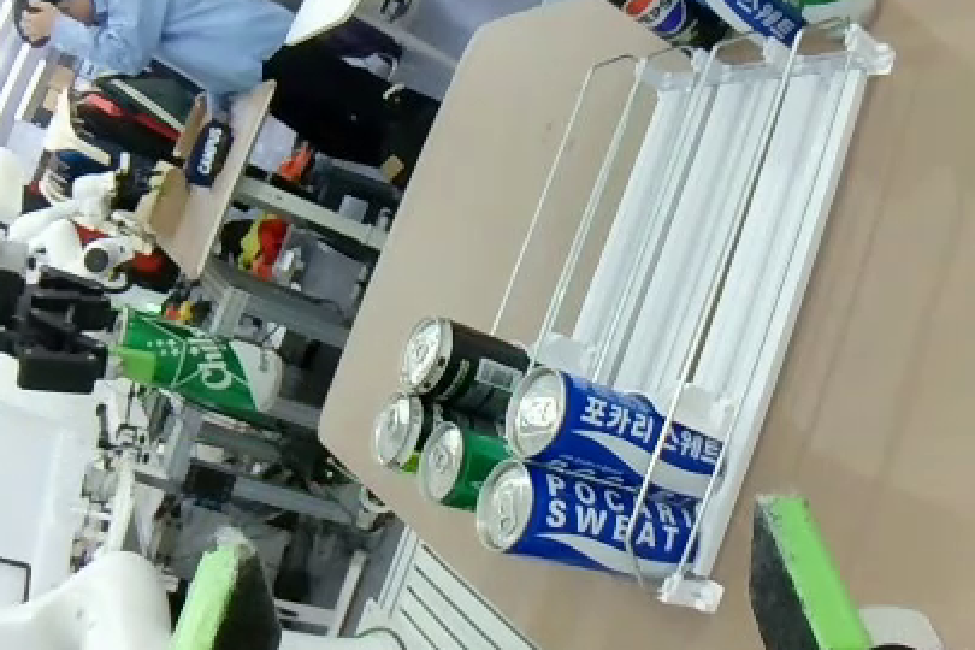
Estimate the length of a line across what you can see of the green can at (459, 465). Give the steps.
Real size ~ 5.1 cm
Edges: (440, 505), (477, 431)
Size in pixels = sqrt((477 - 440)**2 + (505 - 431)**2) = 83 px
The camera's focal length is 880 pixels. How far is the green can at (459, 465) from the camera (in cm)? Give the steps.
Distance from the camera = focal length * real size / size in pixels = 880 * 5.1 / 83 = 54.1 cm
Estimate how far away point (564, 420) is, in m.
0.456
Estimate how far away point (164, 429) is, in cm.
255.3
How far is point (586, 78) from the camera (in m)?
0.853
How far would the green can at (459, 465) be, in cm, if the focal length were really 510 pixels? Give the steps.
Distance from the camera = focal length * real size / size in pixels = 510 * 5.1 / 83 = 31.3 cm
